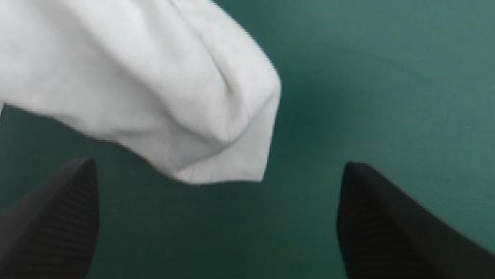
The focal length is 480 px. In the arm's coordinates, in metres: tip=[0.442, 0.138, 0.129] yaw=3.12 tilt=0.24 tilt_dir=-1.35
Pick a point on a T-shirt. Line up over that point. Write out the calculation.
T-shirt: pixel (196, 102)
Where the gripper would land: (223, 153)
Offset right in the image ≈ -0.007 m
Offset up in the image ≈ 0.020 m
Image right, in the arm's axes = (cos(yaw), sin(yaw)) = (cos(3.12), sin(3.12)) = (-1.000, 0.022)
Image up, in the arm's axes = (-sin(yaw), cos(yaw)) = (-0.022, -1.000)
Move = offset right × image right + offset up × image up = -0.007 × (-1.000, 0.022) + 0.020 × (-0.022, -1.000) = (0.007, -0.020) m
Goal = tip + move = (0.442, 0.138) + (0.007, -0.020) = (0.449, 0.118) m
Length of the move = √(0.007² + (-0.020)²) = 0.021 m
Lined up before the move (within 0.02 m)? 0.021 ≥ 0.02, so no
